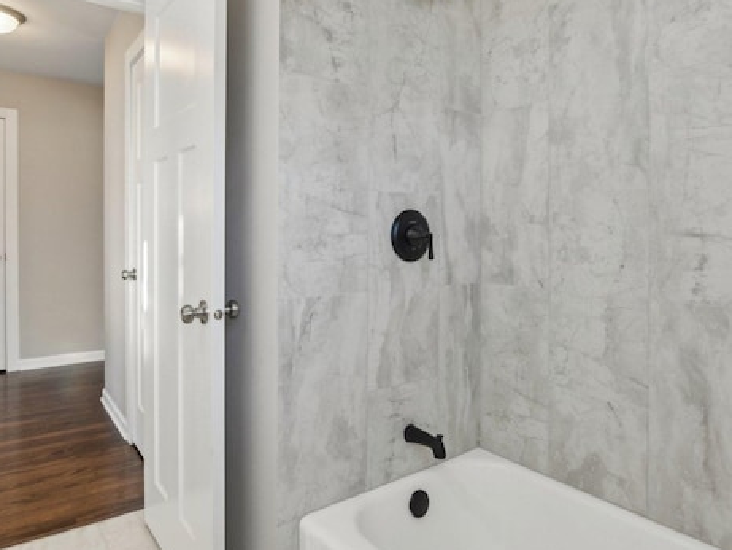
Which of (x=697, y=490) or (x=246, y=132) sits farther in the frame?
(x=246, y=132)

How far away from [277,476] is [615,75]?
4.78 feet

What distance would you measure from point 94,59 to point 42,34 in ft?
1.59

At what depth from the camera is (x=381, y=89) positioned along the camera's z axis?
5.08 ft

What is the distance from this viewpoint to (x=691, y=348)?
131cm

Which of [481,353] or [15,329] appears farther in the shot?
[15,329]

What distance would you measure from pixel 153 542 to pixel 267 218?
4.74 ft

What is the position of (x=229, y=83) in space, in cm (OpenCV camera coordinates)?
(-45, -63, 166)

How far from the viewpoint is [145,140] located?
6.72ft

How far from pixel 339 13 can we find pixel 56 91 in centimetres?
395

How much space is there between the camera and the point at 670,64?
1.33m

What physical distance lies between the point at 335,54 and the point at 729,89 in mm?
987

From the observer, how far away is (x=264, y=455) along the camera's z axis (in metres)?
1.47

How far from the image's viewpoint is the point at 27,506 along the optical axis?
219 centimetres

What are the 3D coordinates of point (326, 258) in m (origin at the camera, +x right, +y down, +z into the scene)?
(-0.11, -0.05, 1.45)

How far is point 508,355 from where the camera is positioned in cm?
176

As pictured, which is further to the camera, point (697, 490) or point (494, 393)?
point (494, 393)

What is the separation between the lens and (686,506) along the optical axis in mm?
1322

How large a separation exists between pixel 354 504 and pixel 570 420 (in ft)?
2.31

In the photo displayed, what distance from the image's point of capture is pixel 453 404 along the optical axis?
1.78 m

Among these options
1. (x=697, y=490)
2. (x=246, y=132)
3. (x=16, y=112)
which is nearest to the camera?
(x=697, y=490)

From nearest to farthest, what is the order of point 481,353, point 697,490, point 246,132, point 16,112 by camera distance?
point 697,490
point 246,132
point 481,353
point 16,112

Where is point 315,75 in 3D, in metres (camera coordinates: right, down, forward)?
(-0.14, -0.55, 1.41)
